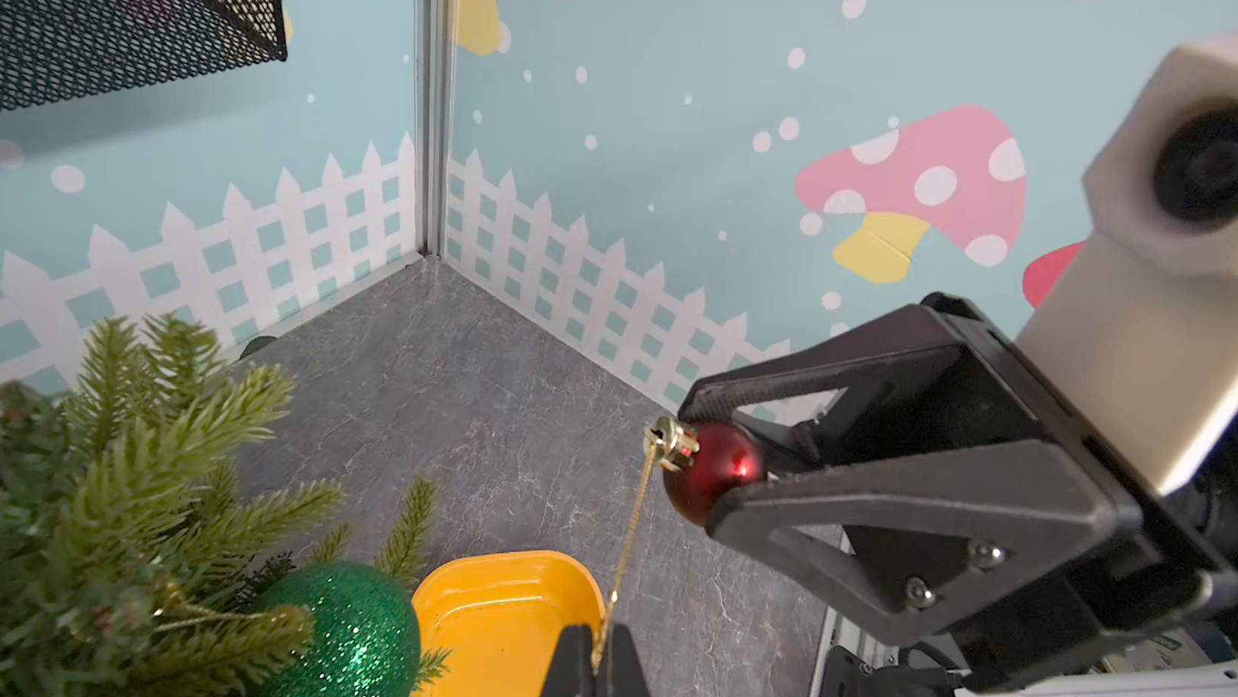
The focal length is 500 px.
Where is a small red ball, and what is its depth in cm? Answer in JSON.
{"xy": [726, 466], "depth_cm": 11.9}
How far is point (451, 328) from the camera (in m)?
0.704
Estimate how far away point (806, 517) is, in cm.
11.5
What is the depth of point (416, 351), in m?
0.660
